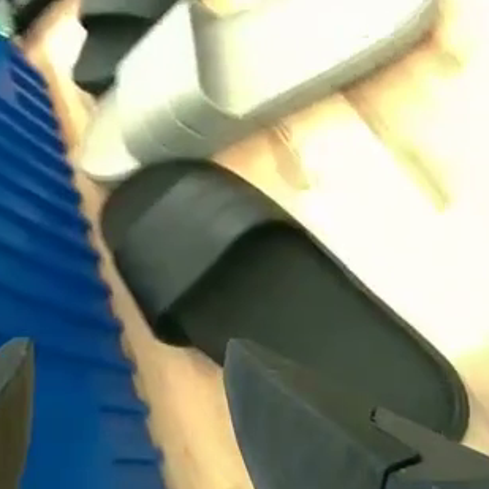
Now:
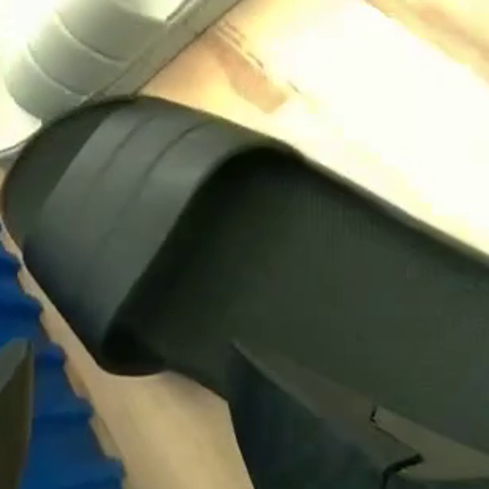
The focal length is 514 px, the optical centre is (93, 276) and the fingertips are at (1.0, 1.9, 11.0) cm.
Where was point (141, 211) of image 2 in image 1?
[196, 246]
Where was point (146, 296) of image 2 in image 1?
[189, 298]
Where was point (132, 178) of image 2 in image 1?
[195, 223]
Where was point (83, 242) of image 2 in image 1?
[155, 256]
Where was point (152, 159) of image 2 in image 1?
[210, 215]
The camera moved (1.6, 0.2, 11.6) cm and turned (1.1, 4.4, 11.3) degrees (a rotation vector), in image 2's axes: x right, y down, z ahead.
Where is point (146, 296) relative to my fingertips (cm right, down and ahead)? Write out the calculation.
Same point in image 1: (189, 298)
Lens distortion: small
Without the rotation = (189, 298) rotated by (-1.1, -4.4, -11.3) degrees = (152, 292)
Disparity in x = 152 - 146 = 6 px, too small to triangulate
Depth by eye: about 20.1 cm
Right of the camera = (x - centre x) * depth / focal length = (146 - 93) * 20.1 / 514 = 2.1 cm
Down from the camera = (y - centre y) * depth / focal length = (296 - 276) * 20.1 / 514 = 0.8 cm
From the fingertips = (right, down, depth) - fingertips = (2.1, 0.8, 20.1) - (1.0, 1.9, 11.0) = (1.1, -1.1, 9.1) cm
Would closing now pinch that exact spot? no
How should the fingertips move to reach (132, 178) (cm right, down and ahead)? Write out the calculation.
Same point in image 1: (195, 223)
Lens distortion: small
Without the rotation = (195, 223) rotated by (-1.1, -4.4, -11.3) degrees = (143, 219)
Disparity in y = 219 - 178 = 41 px
Pixels from centre = 219 - 276 = -57 px
Depth = (focal length * move down - pixels from centre * move ahead) / disparity = (514 * 0.2 - (-57) * 11.6) / 41 = (102.8 - (-661.2)) / 41 = 764 / 41 = 18.6 cm
Right of the camera = (x - centre x) * depth / focal length = (132 - 93) * 18.6 / 514 = 1.4 cm
Down from the camera = (y - centre y) * depth / focal length = (178 - 276) * 18.6 / 514 = -3.5 cm
From the fingertips = (right, down, depth) - fingertips = (1.4, -3.5, 18.6) - (1.0, 1.9, 11.0) = (0.4, -5.4, 7.6) cm
Would closing now pinch that exact spot? no
